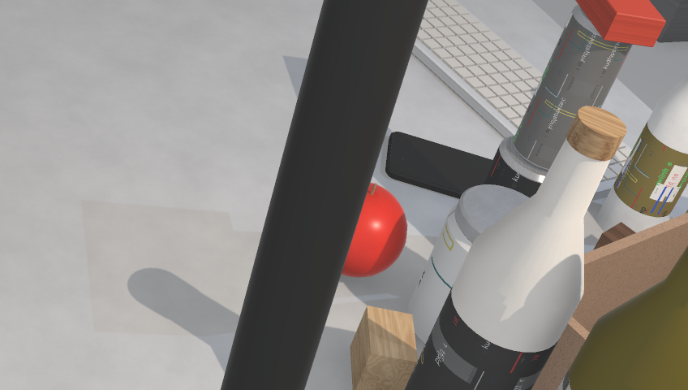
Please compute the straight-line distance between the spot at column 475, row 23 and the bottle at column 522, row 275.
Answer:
Approximately 73.2 cm.
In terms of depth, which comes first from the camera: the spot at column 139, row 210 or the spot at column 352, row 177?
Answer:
Closer: the spot at column 352, row 177
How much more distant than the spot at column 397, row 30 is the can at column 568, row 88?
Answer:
The can at column 568, row 88 sits 44.8 cm further back.
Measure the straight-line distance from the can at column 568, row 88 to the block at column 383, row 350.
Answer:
About 25.2 cm apart.
